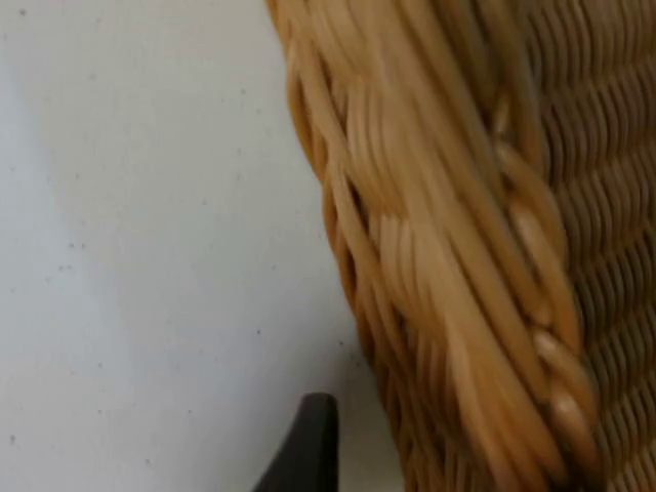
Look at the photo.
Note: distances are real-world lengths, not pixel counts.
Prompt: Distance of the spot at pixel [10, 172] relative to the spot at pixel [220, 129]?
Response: 40 mm

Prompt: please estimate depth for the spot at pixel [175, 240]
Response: 126 mm

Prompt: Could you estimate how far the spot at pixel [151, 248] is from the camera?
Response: 122 mm

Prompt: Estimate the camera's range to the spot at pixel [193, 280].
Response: 126 mm

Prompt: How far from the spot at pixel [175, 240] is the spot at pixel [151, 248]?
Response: 5 mm

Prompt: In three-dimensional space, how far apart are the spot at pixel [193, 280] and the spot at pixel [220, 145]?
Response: 28 mm

